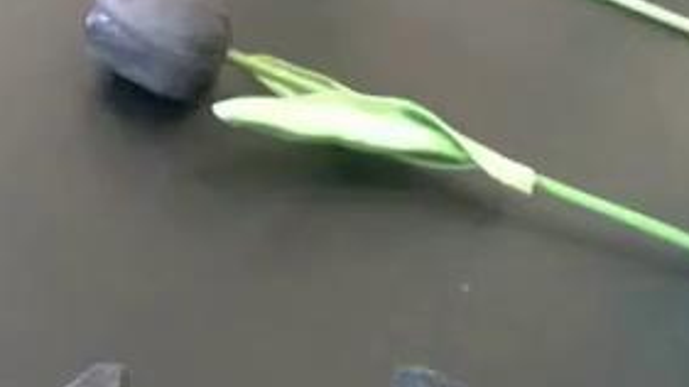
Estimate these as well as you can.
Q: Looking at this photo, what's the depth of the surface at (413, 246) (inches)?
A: I'd estimate 10.0 in.
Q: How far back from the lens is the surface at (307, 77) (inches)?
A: 10.8 in or so.
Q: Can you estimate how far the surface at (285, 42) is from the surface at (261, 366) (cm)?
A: Estimated: 13.6 cm.
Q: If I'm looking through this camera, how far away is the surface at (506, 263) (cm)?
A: It's 26.4 cm away.
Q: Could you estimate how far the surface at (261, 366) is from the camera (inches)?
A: Its depth is about 8.1 in.
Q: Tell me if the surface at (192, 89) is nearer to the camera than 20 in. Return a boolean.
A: True
